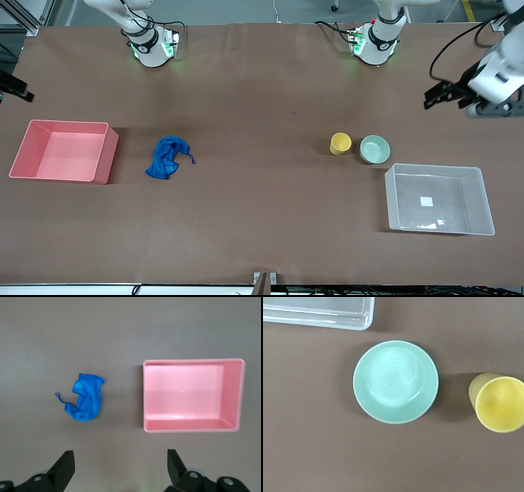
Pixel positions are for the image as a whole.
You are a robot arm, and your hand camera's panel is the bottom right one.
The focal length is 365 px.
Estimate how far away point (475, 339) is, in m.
0.541
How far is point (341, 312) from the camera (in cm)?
53.0
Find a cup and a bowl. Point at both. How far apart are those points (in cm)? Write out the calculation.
Cup: at (502, 402), depth: about 54.2 cm
Bowl: at (395, 381), depth: about 55.3 cm
Offset across the image: about 16.2 cm
Depth offset = 55.3 - 54.2 = 1.1 cm
Straight-line distance = sqrt(offset across the image^2 + depth offset^2) = sqrt(16.2^2 + 1.1^2) = 16.2 cm
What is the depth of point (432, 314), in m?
0.532
